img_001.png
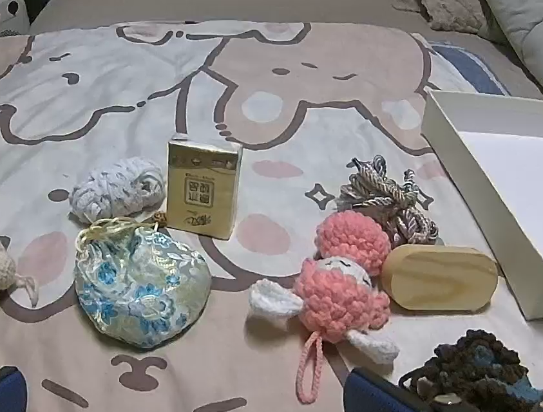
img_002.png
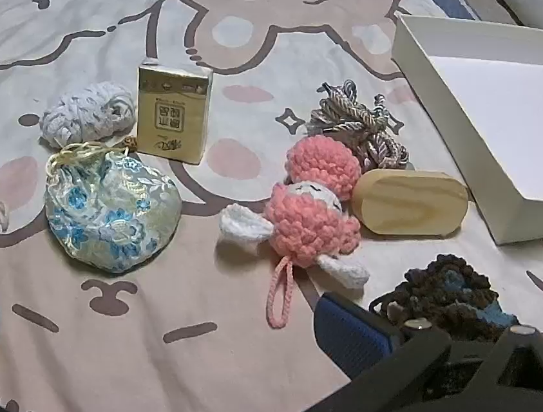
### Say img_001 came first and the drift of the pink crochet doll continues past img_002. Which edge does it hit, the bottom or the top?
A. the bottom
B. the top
B

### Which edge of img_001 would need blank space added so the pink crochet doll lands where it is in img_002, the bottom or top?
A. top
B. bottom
B

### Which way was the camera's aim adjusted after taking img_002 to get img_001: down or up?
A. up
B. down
A

